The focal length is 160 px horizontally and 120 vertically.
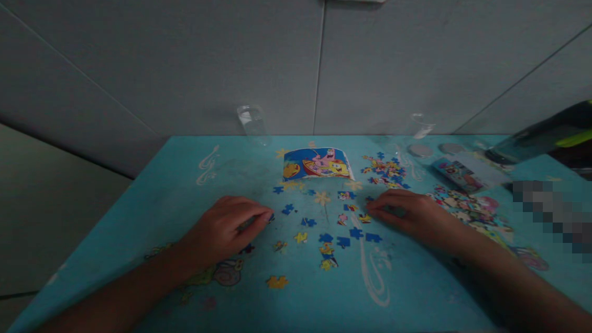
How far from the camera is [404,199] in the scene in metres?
0.23

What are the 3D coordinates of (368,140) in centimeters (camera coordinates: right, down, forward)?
(19.3, -9.1, 42.0)

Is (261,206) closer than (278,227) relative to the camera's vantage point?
Yes

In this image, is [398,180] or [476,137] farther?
[476,137]

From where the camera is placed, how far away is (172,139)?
1.433 ft

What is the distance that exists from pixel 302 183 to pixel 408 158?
0.879 ft

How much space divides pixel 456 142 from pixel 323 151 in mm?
378

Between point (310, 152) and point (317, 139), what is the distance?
0.300 ft

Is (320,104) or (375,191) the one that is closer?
(375,191)

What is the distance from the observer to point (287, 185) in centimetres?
33.2

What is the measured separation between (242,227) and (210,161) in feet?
0.77

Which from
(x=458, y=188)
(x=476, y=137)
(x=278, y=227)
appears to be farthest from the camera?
(x=476, y=137)

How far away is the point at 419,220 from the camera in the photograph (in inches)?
8.16

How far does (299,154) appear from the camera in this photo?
364mm

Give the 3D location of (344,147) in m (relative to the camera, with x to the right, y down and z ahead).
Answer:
(0.125, -0.066, 0.405)

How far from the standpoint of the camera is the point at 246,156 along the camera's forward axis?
390 millimetres

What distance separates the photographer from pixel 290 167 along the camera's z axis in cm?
34.7

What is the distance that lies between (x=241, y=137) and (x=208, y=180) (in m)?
0.17

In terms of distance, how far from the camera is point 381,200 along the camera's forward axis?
0.831ft

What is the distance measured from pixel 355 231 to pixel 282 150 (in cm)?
26.9

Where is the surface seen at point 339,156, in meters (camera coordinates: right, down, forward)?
(0.101, -0.032, 0.367)

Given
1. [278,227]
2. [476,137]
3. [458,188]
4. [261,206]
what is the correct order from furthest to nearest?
[476,137] > [458,188] > [278,227] > [261,206]

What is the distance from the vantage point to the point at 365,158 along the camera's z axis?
0.38 m
